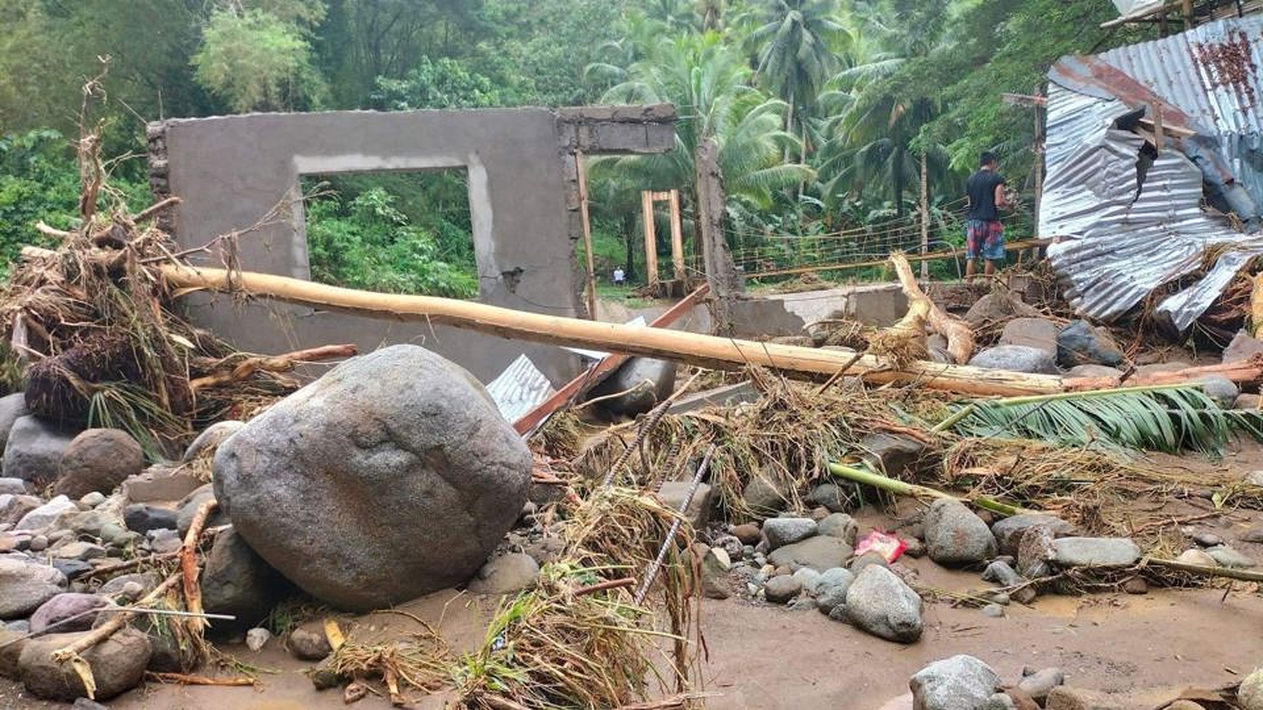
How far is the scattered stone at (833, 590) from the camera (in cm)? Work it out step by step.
Edge pixels: (840, 566), (824, 614)
Actual span ≈ 23.7 cm
Span in the image = sqrt((840 - 824)^2 + (614 - 566)^2) = 51 px
Focal length ≈ 970 px
Depth = focal length * actual span / span in the image = 970 * 23.7 / 51 = 450.8 cm
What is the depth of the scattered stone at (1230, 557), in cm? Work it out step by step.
Edge pixels: (1205, 552), (1255, 561)
Actual span ≈ 24.7 cm
Span in the image = sqrt((1255 - 1205)^2 + (561 - 552)^2) = 51 px
Depth = focal length * actual span / span in the image = 970 * 24.7 / 51 = 469.8 cm
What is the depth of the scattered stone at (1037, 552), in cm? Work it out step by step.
Edge pixels: (1039, 525), (1031, 580)
Actual span ≈ 27.1 cm
Span in the image = sqrt((1039 - 1031)^2 + (580 - 525)^2) = 56 px
Depth = focal length * actual span / span in the image = 970 * 27.1 / 56 = 469.4 cm
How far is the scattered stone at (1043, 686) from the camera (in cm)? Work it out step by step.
Edge pixels: (1029, 697), (1059, 668)
Actual span ≈ 15.0 cm
Span in the image = sqrt((1059 - 1029)^2 + (697 - 668)^2) = 42 px
Depth = focal length * actual span / span in the image = 970 * 15.0 / 42 = 346.4 cm
